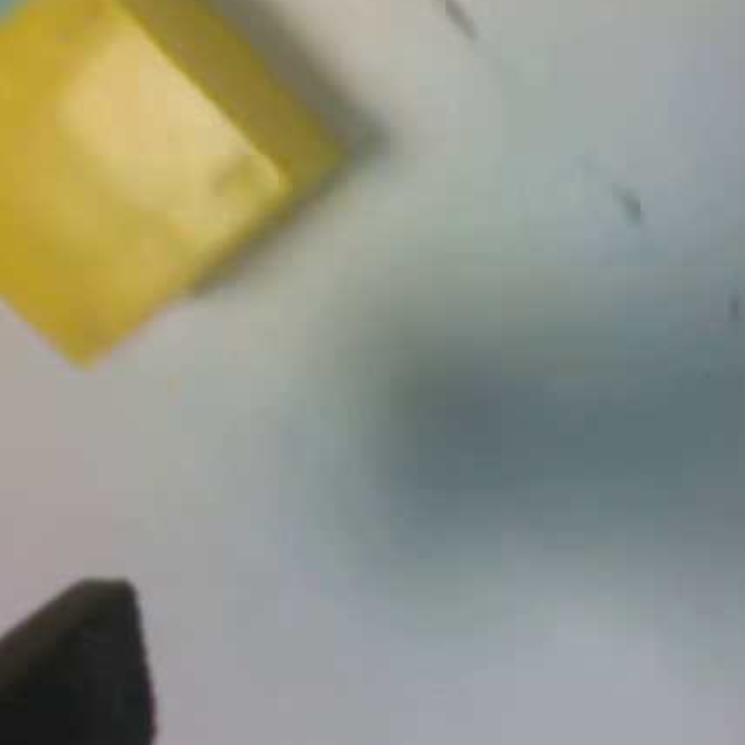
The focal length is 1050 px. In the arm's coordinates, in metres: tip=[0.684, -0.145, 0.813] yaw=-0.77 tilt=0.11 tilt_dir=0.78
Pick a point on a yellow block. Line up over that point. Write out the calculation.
Yellow block: at (124, 140)
Spot straight below the gripper: (524, 453)
Offset right in the image ≈ -0.052 m
Offset up in the image ≈ 0.052 m
Image right, in the arm's axes = (cos(yaw), sin(yaw)) = (cos(-0.77), sin(-0.77)) = (0.718, -0.696)
Image up, in the arm's axes = (-sin(yaw), cos(yaw)) = (0.696, 0.718)
Move = offset right × image right + offset up × image up = -0.052 × (0.718, -0.696) + 0.052 × (0.696, 0.718) = (-0.001, 0.074) m
Target = tip + move = (0.684, -0.145) + (-0.001, 0.074) = (0.683, -0.071) m
Length of the move = √((-0.001)² + 0.074²) = 0.074 m
Lined up already (within 0.02 m)? 0.074 ≥ 0.02, so no
